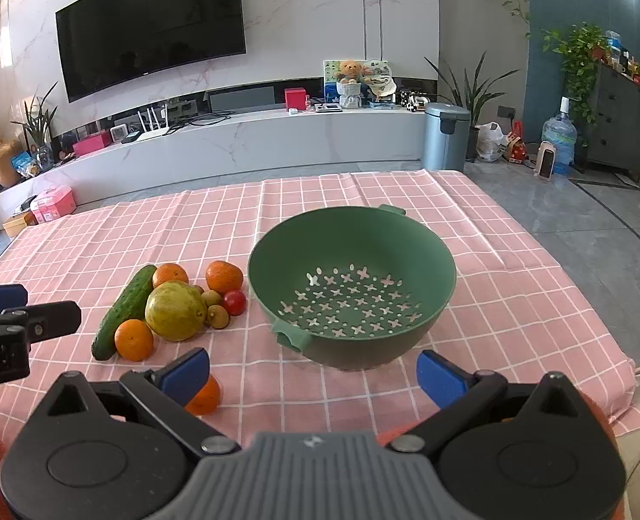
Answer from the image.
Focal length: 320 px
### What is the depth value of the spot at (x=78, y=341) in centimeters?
32.3

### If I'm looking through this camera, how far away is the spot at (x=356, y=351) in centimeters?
23.6

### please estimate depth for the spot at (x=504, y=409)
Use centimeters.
7.6

